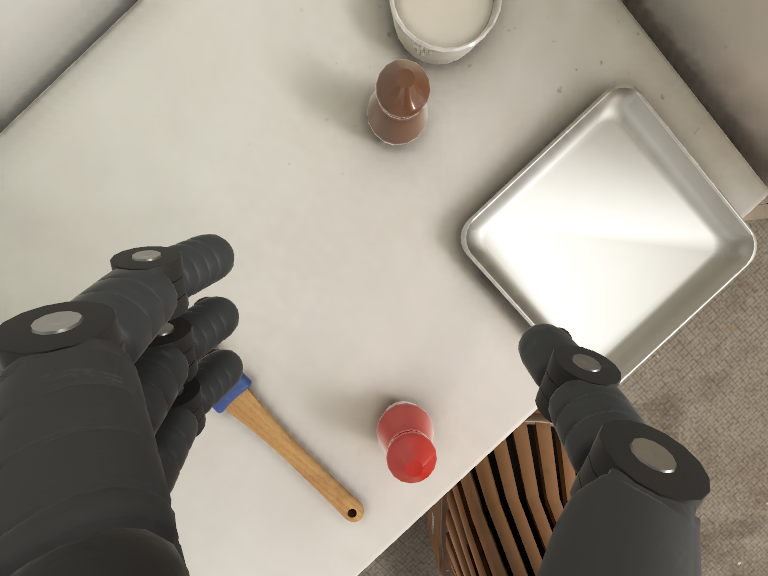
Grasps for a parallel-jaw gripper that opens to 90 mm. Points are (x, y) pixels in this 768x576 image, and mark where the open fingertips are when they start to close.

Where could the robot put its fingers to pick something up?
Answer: [[370, 449], [444, 430]]

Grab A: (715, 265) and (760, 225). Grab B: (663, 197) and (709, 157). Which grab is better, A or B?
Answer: B

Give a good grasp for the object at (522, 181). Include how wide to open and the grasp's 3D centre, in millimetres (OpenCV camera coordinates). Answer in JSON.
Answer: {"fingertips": [[511, 328], [540, 301]], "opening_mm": 34, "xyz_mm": [121, 23, 312]}

